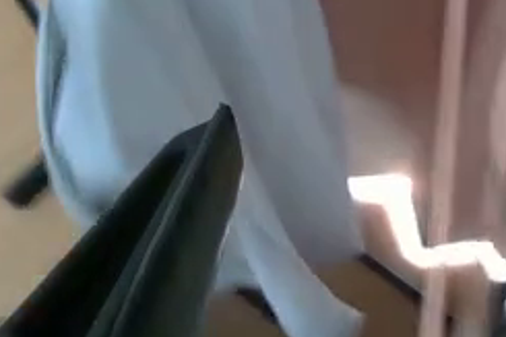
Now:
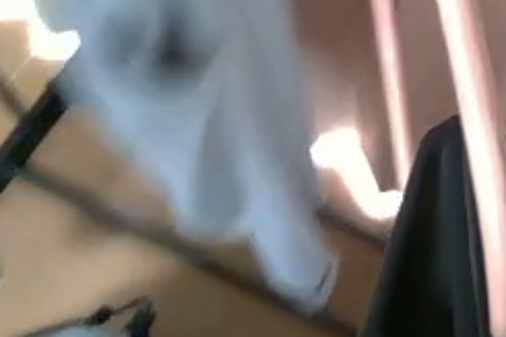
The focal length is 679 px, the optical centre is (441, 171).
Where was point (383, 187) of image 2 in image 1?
[425, 243]
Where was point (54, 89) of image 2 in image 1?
hidden
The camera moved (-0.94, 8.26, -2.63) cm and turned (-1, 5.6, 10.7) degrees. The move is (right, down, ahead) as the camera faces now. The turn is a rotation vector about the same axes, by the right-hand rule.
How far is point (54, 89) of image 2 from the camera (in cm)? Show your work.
Match in image 1: hidden, so can't triangulate
Depth by eye ~ 121.2 cm
